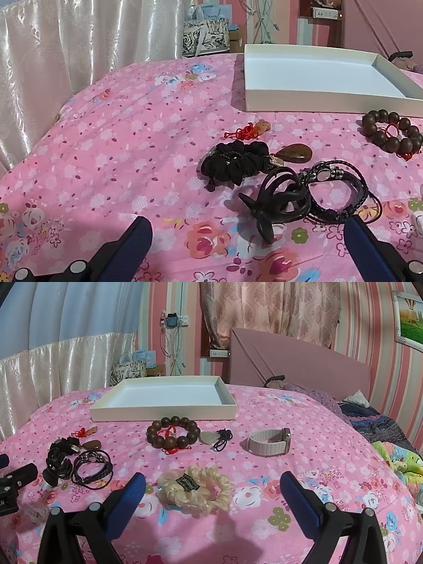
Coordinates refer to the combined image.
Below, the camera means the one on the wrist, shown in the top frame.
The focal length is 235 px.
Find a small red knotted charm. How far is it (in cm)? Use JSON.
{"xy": [250, 130], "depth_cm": 27.4}
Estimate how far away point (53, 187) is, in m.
0.202
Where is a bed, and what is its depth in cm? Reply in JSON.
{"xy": [133, 139], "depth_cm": 26.7}
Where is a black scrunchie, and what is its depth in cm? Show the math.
Position in the image: (235, 160)
Edge pixels: (203, 175), (268, 147)
Apparent span = √((268 − 203)² + (175 − 147)²) = 71 px
Real span ≈ 7.0 cm
Depth = focal length × real span / apparent span = 235 × 7.0 / 71 = 23.2 cm
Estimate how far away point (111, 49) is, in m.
0.515
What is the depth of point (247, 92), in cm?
30.0
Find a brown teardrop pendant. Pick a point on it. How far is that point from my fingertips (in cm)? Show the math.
Where the fingertips would meet: pixel (245, 214), depth ≈ 13.1 cm
Brown teardrop pendant: pixel (294, 153), depth ≈ 24.5 cm
Forward = object depth − fingertip depth = 24.5 − 13.1 = 11.4 cm
Right of the fingertips ≈ 5.1 cm
Down from the fingertips ≈ -3.5 cm
Straight-line distance = √(forward² + right² + down²) = √(11.4² + 5.1² + (-3.5)²) = 13.0 cm
